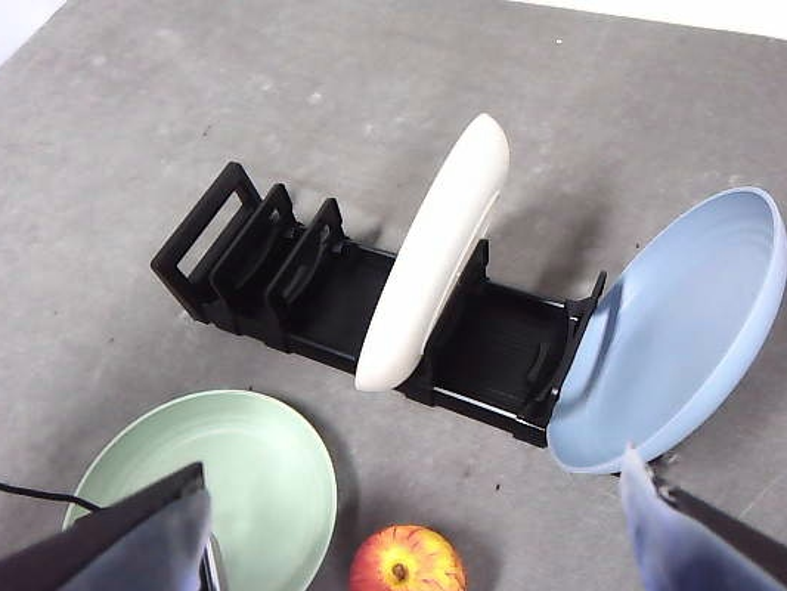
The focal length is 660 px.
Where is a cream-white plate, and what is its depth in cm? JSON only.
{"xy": [433, 250], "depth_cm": 35.6}
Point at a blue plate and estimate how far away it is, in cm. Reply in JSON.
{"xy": [676, 330], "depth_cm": 41.8}
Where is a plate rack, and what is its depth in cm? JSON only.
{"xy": [324, 302], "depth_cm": 57.0}
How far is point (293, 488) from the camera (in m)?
0.490
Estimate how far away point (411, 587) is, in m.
0.388
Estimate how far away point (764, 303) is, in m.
0.323
